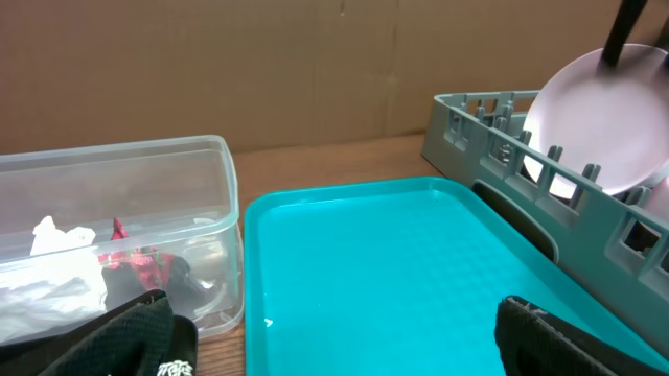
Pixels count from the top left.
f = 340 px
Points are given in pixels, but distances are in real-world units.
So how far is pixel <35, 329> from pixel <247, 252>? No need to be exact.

169 millimetres

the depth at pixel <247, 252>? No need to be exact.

Around 350 millimetres.

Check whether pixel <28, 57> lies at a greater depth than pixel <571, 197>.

Yes.

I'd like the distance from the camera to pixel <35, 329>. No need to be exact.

Close to 224 millimetres.

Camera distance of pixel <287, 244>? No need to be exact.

It's about 378 millimetres away.

